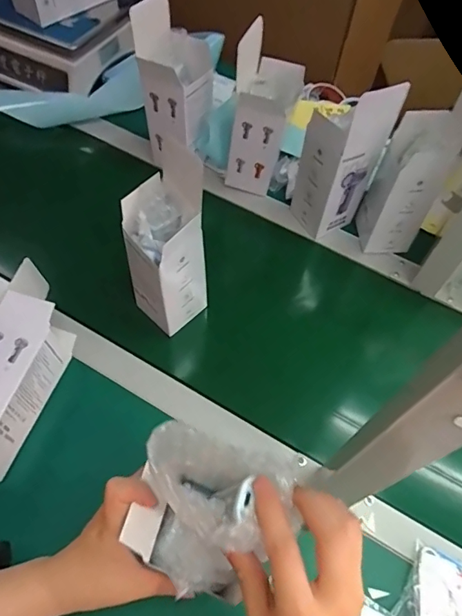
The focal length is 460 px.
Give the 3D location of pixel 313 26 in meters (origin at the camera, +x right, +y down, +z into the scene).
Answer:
(0.226, -0.765, 1.254)

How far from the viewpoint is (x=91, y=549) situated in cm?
33.4

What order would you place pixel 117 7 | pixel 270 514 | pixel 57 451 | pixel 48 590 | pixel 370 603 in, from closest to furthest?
1. pixel 270 514
2. pixel 48 590
3. pixel 370 603
4. pixel 57 451
5. pixel 117 7

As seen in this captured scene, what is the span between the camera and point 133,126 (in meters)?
0.83

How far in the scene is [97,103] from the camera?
0.85 meters

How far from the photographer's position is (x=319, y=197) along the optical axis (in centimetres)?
65.6

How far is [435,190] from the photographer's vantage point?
0.59 metres

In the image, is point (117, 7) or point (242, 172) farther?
point (117, 7)

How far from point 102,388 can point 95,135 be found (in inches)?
19.09

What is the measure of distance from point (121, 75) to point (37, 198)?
0.36m

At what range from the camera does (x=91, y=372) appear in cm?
59.9

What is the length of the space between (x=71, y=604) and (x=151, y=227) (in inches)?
13.74

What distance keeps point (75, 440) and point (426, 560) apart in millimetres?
423

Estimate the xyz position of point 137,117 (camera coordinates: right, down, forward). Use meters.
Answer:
(-0.166, -0.340, 0.821)

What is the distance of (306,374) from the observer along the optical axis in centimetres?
77.2

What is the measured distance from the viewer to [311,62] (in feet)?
4.29

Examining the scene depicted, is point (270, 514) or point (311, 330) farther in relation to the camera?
point (311, 330)

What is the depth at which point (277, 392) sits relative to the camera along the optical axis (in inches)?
30.66

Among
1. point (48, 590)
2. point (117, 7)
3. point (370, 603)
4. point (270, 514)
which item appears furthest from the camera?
point (117, 7)

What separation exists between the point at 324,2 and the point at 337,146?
35.15 inches

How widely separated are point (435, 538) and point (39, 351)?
0.49m

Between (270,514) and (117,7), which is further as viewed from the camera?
(117,7)

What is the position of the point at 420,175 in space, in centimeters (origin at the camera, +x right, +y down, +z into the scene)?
(23.5, -16.5, 57.2)
